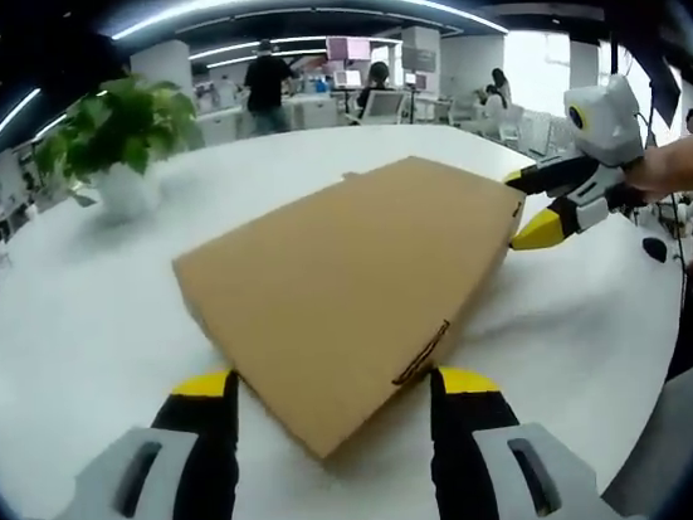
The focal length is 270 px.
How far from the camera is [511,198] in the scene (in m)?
0.219

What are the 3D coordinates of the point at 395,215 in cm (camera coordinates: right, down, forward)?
(3.3, -3.0, 17.6)

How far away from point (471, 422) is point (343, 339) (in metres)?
0.058

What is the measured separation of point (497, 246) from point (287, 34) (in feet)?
21.248

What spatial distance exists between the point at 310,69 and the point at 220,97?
6.391ft

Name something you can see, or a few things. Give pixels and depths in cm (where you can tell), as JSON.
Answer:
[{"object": "potted green plant", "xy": [112, 142]}, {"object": "white round table", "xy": [62, 320]}, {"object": "brown cardboard shoe box", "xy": [338, 283], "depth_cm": 12.6}]

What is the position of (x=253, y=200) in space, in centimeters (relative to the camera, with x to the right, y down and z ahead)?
(-16.1, -10.2, 43.3)

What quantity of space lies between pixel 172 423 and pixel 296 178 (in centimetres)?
50.0

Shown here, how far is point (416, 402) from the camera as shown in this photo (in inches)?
6.45

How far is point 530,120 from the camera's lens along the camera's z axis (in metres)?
3.478

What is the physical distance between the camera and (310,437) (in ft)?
0.234

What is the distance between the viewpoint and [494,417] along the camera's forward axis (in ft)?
0.223

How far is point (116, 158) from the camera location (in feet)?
0.986

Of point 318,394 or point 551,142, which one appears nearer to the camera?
point 318,394

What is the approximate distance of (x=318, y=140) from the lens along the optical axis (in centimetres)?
78.2

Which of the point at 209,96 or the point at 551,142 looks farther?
the point at 209,96

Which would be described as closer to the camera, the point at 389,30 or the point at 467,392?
the point at 467,392

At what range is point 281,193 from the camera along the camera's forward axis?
1.481 ft
